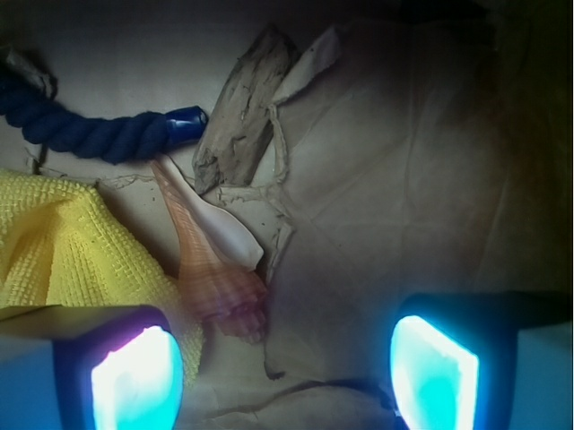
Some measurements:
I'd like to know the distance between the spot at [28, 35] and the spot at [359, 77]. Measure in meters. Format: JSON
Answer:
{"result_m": 0.134}
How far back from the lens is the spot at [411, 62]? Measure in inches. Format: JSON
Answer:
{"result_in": 4.0}
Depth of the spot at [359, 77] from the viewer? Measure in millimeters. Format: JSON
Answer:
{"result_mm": 103}
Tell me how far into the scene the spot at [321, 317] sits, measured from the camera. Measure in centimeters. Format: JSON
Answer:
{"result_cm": 12.2}
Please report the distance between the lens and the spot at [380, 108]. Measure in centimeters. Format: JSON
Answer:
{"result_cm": 10.6}
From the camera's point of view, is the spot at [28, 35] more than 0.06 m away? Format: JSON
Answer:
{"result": true}
